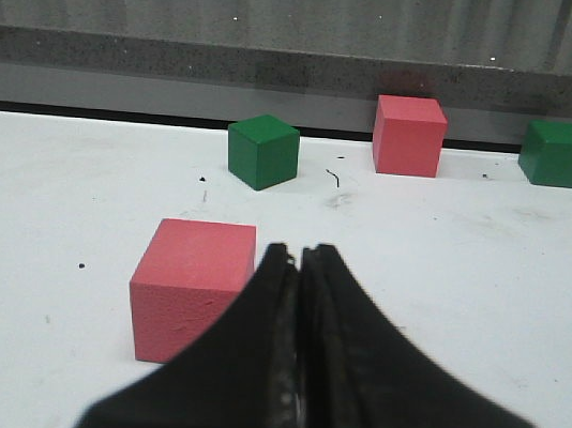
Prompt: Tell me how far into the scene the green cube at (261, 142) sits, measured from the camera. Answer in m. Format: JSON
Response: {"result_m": 0.455}

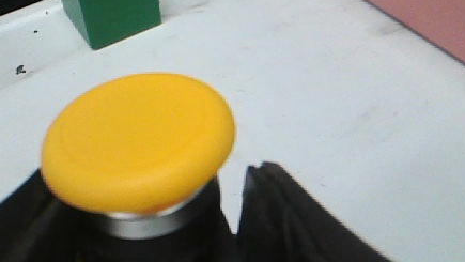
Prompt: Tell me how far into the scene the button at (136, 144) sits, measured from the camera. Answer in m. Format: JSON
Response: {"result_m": 0.098}

